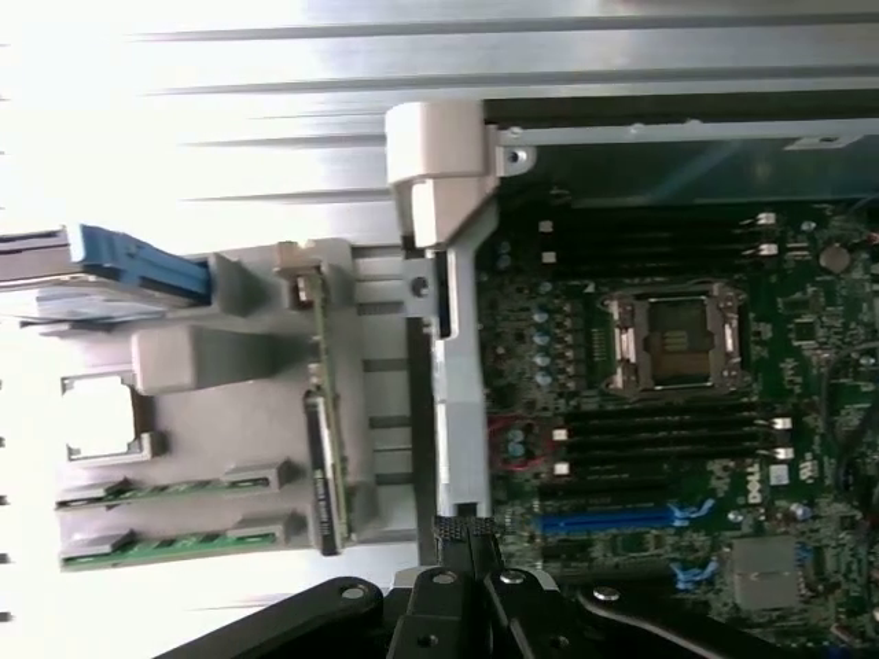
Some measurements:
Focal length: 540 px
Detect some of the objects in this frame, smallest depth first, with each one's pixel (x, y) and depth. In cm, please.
- gray parts tray: [230, 379], 28.8 cm
- green expansion card: [208, 544], 34.9 cm
- green expansion card: [124, 492], 35.5 cm
- green computer motherboard: [683, 404], 36.2 cm

